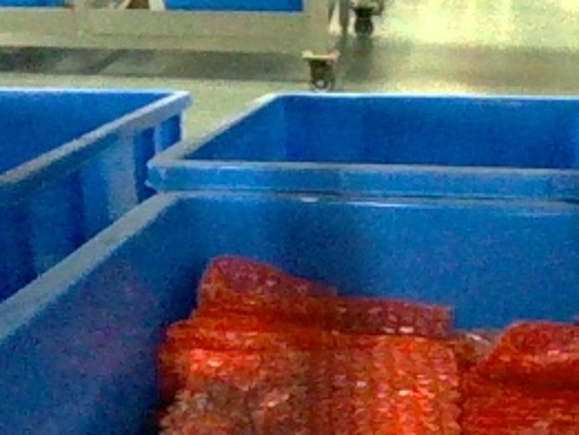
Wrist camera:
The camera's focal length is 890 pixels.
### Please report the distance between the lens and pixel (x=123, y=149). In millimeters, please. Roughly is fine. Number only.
781

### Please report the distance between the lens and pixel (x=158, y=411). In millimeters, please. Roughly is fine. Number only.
449

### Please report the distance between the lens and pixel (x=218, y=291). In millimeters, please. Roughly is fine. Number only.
474

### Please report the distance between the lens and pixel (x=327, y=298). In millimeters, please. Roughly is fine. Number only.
478

